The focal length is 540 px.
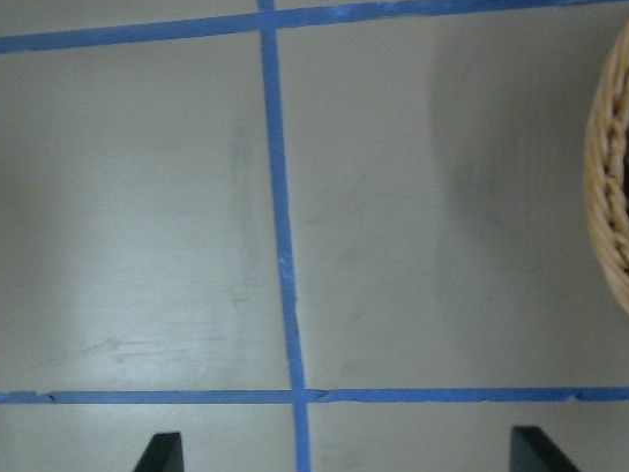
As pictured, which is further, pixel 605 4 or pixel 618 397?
pixel 618 397

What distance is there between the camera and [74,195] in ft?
1.128

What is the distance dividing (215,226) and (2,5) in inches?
7.28

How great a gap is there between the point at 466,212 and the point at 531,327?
8.4cm

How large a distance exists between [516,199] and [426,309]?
0.282 ft

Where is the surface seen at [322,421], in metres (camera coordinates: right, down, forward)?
(0.005, 0.126, 0.363)

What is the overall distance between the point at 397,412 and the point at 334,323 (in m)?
0.075

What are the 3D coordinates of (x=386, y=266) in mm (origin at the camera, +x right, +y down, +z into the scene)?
(45, 19, 335)

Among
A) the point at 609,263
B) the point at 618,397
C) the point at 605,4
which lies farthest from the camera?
the point at 618,397

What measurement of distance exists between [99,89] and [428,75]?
197mm

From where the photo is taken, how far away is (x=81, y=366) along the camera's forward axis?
14.57 inches

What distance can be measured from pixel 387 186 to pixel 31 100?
22.7 cm

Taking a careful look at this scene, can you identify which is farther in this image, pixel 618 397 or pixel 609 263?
pixel 618 397

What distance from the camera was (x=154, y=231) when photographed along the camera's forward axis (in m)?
0.344

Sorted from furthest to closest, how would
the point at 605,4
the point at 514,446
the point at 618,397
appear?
the point at 618,397
the point at 605,4
the point at 514,446

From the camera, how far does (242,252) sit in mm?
342

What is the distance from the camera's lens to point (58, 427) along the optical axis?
15.07 inches

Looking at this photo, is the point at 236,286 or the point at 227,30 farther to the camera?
the point at 236,286

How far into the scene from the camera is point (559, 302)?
33.1cm

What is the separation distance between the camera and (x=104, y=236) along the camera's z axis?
34.8cm

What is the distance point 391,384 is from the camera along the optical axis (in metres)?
0.352

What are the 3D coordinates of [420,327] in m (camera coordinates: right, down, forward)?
(0.068, 0.058, 0.342)

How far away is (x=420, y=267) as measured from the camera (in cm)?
33.4
